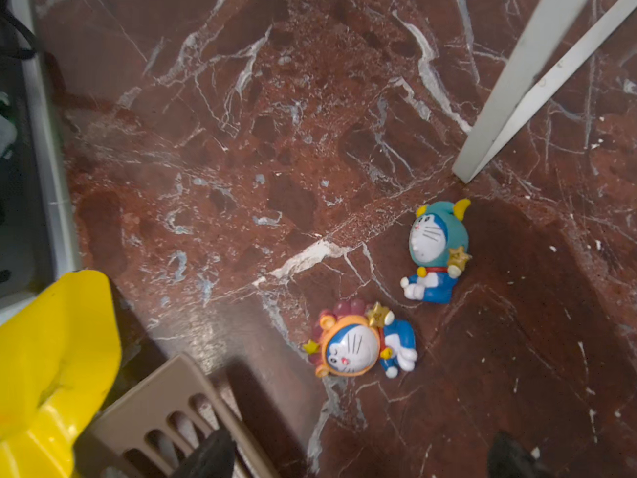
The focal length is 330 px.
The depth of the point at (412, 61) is 21.9 cm.
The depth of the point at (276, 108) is 21.6 cm.
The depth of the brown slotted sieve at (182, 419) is 15.6 cm.
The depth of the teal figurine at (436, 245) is 15.0 cm.
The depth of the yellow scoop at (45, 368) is 14.7 cm.
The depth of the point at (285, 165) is 20.2 cm.
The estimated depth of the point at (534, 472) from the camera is 6.6 cm.
